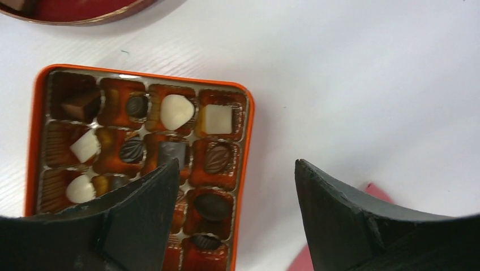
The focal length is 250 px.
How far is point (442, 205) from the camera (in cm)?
25.3
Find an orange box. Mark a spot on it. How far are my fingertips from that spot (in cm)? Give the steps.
Where the fingertips would meet: pixel (236, 163), depth ≈ 15.0 cm
Orange box: pixel (65, 81), depth ≈ 21.2 cm
Forward = object depth - fingertip depth = 21.2 - 15.0 = 6.2 cm
Right of the fingertips ≈ -14.9 cm
Down from the fingertips ≈ -6.5 cm
Straight-line distance = √(forward² + right² + down²) = √(6.2² + (-14.9)² + (-6.5)²) = 17.4 cm
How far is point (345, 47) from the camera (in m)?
0.248
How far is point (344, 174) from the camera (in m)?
0.254
